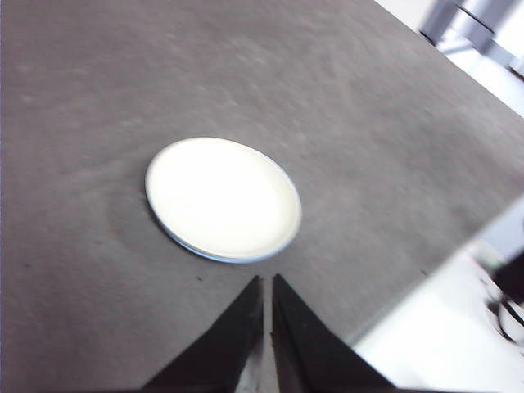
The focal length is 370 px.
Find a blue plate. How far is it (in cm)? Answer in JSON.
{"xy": [233, 259], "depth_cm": 45.3}
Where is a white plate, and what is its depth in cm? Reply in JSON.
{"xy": [223, 197], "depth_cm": 51.8}
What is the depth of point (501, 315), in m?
0.516
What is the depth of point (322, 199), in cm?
56.9
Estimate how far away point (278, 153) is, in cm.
60.6
